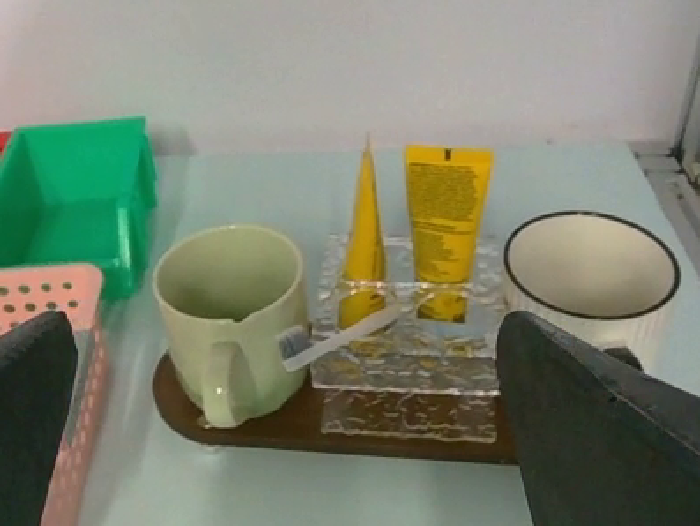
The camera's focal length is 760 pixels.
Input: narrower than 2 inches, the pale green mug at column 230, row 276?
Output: No.
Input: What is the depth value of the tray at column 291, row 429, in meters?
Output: 0.453 meters.
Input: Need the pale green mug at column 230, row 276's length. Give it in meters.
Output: 0.116 meters.
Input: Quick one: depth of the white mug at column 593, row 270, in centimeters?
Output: 43.7 centimeters.
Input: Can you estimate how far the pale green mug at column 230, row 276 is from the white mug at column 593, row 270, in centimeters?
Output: 21.6 centimeters.
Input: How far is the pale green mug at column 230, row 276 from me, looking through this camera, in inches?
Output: 18.8 inches.
